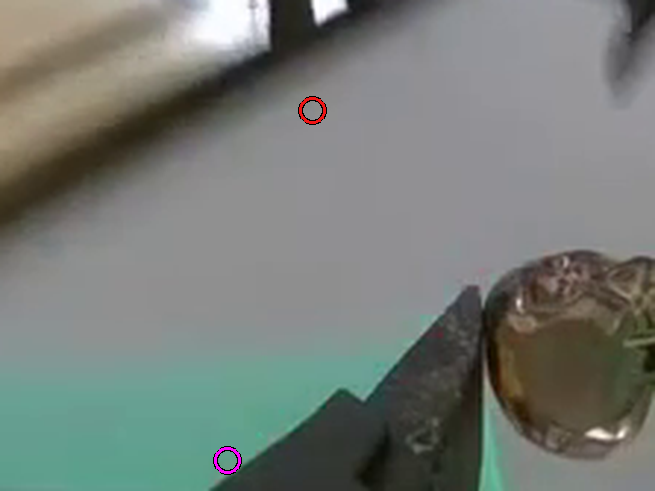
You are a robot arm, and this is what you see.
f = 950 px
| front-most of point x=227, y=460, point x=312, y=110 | point x=227, y=460 |
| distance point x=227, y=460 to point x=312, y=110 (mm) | 233 |
